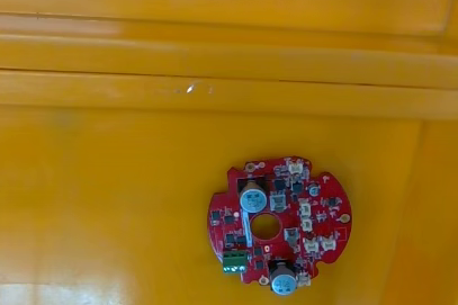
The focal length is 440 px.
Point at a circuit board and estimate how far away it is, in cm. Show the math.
Pixel: (277, 221)
Edges: (225, 191), (337, 258)
Size in the image = √((337 - 225)² + (258 - 191)²) = 131 px
True size ≈ 8.6 cm
Distance from the camera = focal length × true size / size in the image = 440 × 8.6 / 131 = 28.9 cm
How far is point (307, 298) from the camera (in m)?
0.316
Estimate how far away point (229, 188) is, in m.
0.280
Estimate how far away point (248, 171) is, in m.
0.271
